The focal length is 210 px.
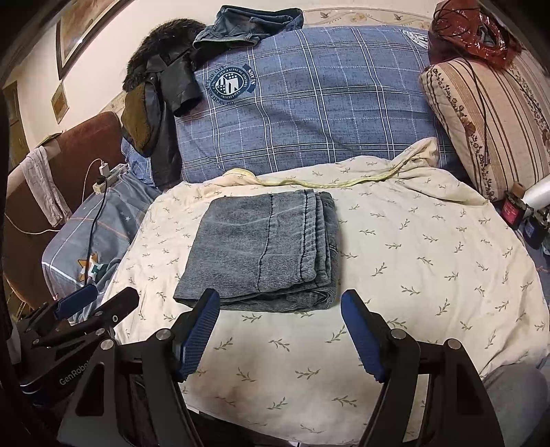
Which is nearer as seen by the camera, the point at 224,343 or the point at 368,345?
the point at 368,345

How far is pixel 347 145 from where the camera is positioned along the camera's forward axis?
47.4cm

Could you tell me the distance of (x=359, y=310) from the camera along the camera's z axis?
0.308 feet

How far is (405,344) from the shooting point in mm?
65

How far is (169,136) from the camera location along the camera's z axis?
22.26 inches

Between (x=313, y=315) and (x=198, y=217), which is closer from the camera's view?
(x=313, y=315)

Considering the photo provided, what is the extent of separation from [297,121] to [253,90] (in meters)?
0.156

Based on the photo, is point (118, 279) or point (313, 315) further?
point (118, 279)

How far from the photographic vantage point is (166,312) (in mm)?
295

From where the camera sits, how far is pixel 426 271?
0.770 feet

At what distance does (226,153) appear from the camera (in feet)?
1.855

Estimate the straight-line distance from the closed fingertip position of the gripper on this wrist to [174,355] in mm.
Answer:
76

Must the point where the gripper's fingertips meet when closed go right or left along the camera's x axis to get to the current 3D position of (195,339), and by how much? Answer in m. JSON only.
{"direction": "left", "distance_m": 0.038}

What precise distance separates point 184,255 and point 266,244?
0.202 meters

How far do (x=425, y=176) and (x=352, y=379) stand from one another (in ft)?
1.429

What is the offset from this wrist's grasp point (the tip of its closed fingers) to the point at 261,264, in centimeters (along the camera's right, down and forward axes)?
(-2.1, -0.3, 11.1)

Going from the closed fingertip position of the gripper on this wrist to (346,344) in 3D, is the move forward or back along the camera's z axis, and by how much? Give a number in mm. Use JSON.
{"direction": "forward", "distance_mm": 76}

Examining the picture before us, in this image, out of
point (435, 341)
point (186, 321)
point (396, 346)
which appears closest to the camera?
point (396, 346)

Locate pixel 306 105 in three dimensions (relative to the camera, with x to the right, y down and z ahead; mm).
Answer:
(70, -331, 466)

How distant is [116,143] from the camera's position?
780 mm

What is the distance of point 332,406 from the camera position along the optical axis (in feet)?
0.525

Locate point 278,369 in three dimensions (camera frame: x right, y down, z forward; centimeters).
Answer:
(0.0, 15.2, 20.7)

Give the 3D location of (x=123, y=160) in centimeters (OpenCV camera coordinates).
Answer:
(-73.2, -35.3, 75.4)

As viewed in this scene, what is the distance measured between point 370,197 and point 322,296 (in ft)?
0.830

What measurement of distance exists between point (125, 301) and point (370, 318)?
0.171 metres

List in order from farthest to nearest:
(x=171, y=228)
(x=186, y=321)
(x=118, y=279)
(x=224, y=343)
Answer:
(x=171, y=228), (x=118, y=279), (x=224, y=343), (x=186, y=321)

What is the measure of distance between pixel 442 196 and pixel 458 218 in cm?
6.1
